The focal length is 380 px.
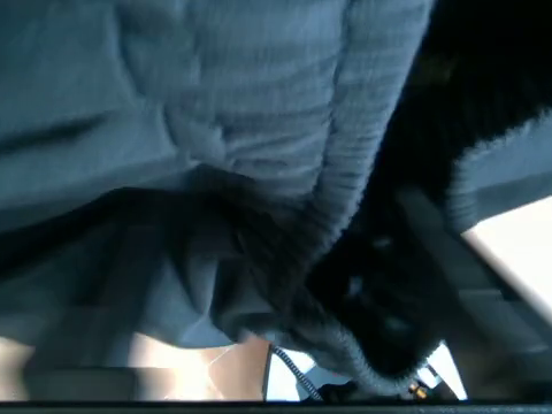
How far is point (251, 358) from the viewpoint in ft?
3.83

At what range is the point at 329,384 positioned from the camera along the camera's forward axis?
0.93m

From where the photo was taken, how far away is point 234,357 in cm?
115.8

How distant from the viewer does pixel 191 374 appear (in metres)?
1.14

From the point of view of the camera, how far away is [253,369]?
3.803 feet

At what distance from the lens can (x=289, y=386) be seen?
91.5 centimetres
